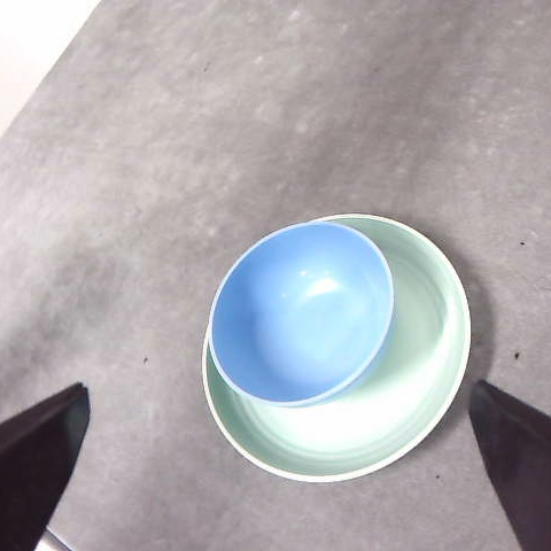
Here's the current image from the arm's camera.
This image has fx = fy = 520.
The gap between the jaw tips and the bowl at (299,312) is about 287 millimetres.
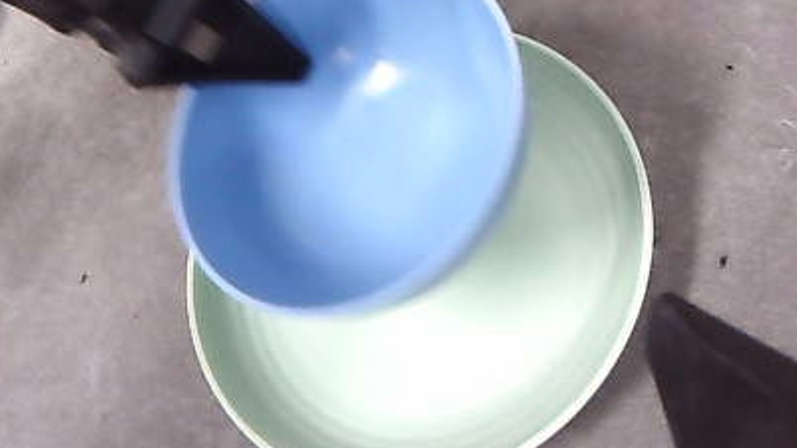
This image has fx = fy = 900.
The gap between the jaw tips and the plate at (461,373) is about 246 millimetres.
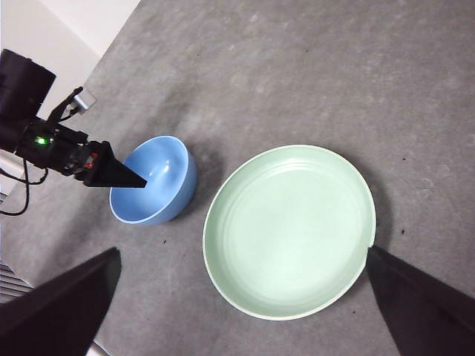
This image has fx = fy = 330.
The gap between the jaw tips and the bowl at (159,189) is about 408 millimetres.
